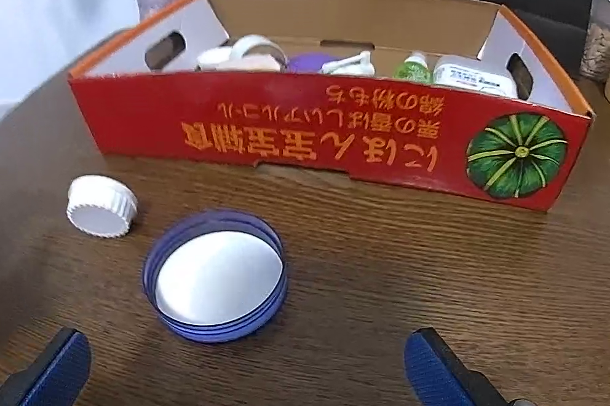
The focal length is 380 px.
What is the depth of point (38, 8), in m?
0.602
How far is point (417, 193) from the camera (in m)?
0.203
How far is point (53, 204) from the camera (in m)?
0.246
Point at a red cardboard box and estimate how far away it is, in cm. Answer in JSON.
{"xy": [378, 128], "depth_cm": 18.3}
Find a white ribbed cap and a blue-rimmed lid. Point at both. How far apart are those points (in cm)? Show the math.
White ribbed cap: pixel (101, 209), depth ≈ 19.0 cm
Blue-rimmed lid: pixel (214, 278), depth ≈ 18.1 cm
Offset in the image plane ≈ 7.0 cm
Depth offset = 19.0 - 18.1 = 0.9 cm
Distance = sqrt(offset in the image plane^2 + depth offset^2) = sqrt(7.0^2 + 0.9^2) = 7.1 cm
